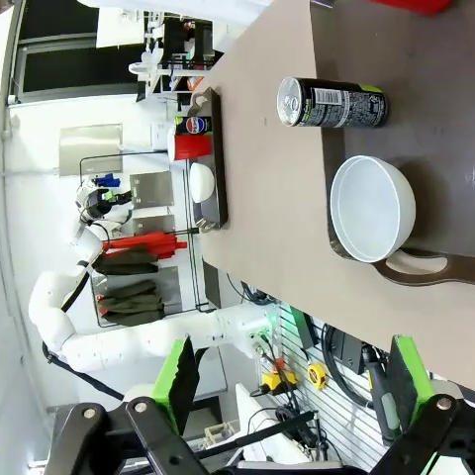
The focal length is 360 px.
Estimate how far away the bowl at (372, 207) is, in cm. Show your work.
Real span ≈ 11.3 cm
Edges: (373, 157), (373, 262)
Span in the image = 262 - 157 = 105 px
Depth = focal length × real span / span in the image = 360 × 11.3 / 105 = 38.7 cm
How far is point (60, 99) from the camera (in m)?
3.53
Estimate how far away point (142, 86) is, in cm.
396.9
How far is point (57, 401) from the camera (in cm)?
365.5
